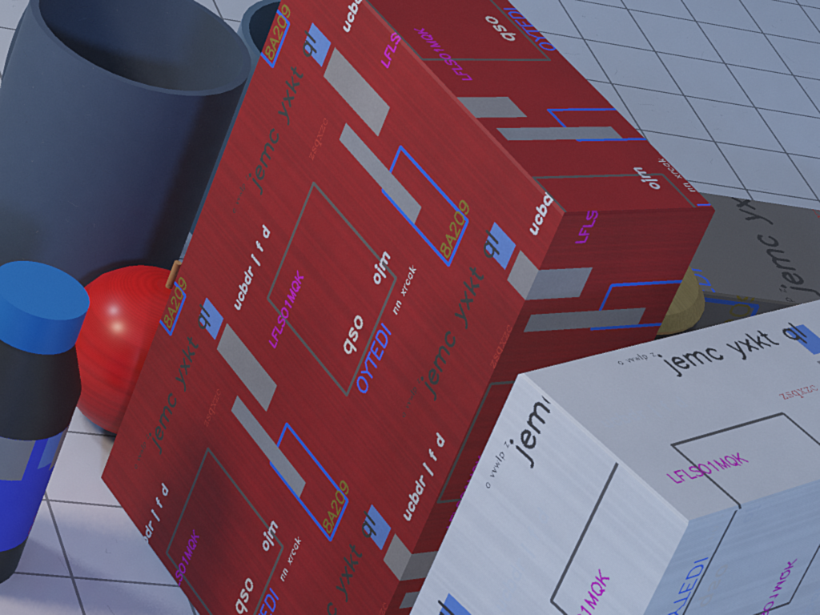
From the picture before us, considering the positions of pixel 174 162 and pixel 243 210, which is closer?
pixel 243 210

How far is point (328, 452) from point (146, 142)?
0.161 metres

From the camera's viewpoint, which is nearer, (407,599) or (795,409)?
(795,409)

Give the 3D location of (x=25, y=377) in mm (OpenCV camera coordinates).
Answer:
(-116, 21, 956)

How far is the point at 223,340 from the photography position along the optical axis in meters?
1.005

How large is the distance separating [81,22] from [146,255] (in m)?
0.089

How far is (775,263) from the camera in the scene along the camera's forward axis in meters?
1.212

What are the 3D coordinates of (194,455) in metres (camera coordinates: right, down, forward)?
(-0.069, 0.047, 1.021)

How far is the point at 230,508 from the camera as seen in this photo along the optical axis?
3.302 feet

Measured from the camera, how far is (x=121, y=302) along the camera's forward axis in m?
1.064

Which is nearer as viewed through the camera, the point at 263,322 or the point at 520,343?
the point at 520,343

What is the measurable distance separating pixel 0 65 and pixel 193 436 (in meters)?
0.305

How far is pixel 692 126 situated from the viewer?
1.456 m

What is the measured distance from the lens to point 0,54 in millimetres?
1283

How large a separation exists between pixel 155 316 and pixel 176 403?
45 mm

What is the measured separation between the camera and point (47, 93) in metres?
1.072

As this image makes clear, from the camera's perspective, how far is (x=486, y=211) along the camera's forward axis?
899 millimetres
